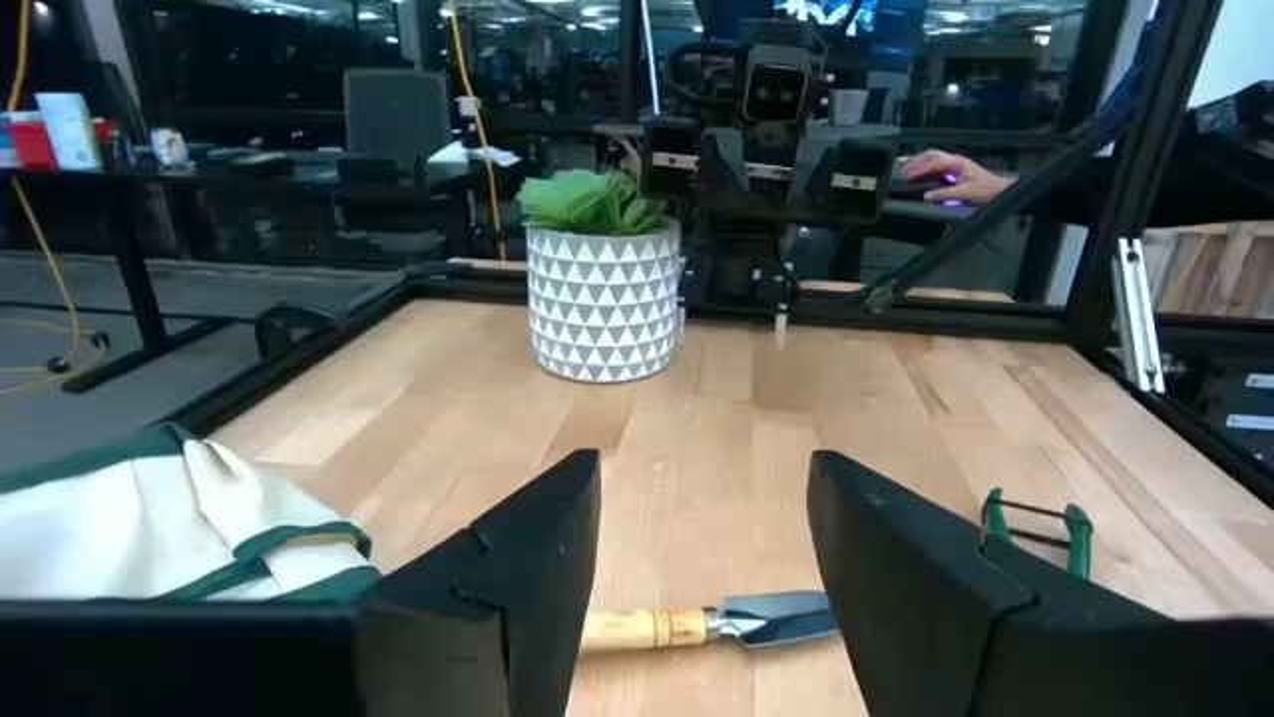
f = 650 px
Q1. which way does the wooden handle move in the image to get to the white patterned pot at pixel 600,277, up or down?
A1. Up

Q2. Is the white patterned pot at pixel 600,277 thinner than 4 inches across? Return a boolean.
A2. False

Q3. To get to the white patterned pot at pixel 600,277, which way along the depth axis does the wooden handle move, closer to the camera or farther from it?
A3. Farther

